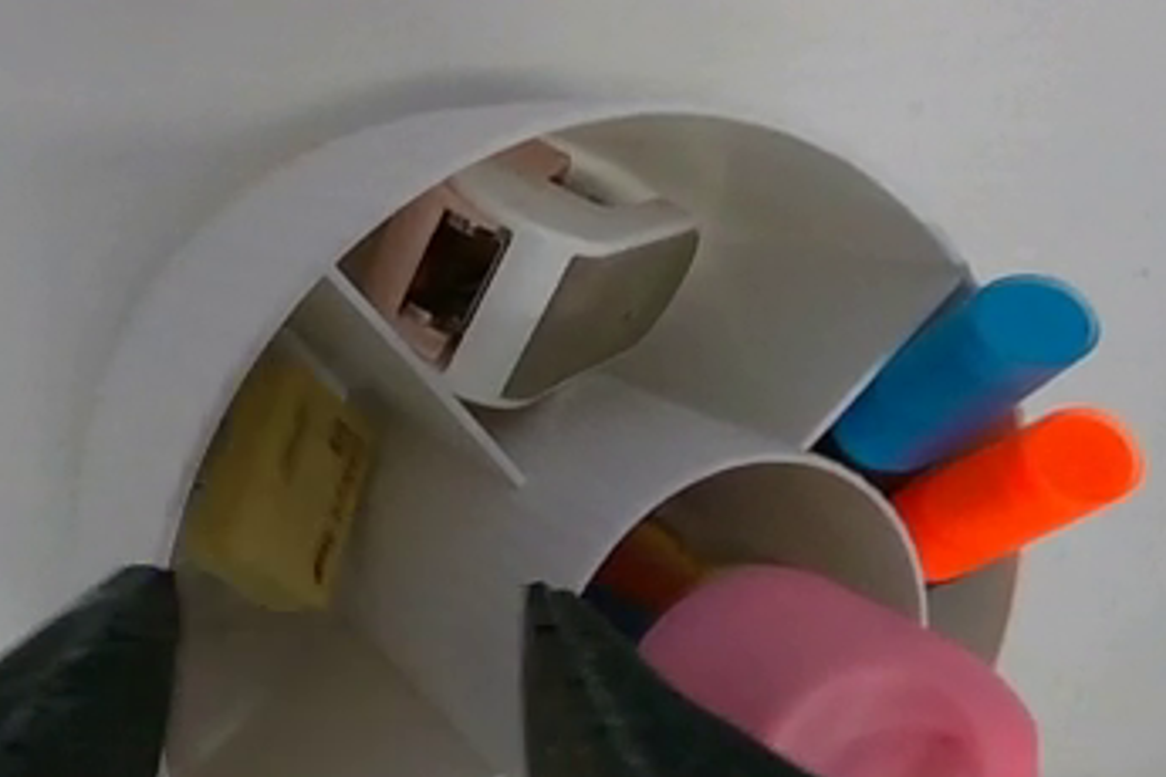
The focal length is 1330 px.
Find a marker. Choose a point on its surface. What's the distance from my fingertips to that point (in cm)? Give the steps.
Where the fingertips would meet: at (341, 610), depth ≈ 14.9 cm
Marker: at (1015, 332), depth ≈ 18.9 cm
Forward = object depth - fingertip depth = 18.9 - 14.9 = 4.0 cm
Right of the fingertips ≈ 9.5 cm
Down from the fingertips ≈ -3.5 cm
Straight-line distance = sqrt(forward^2 + right^2 + down^2) = sqrt(4.0^2 + 9.5^2 + (-3.5)^2) = 10.9 cm
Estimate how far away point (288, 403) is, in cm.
21.4
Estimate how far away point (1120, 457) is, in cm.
19.8
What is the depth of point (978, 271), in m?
0.326
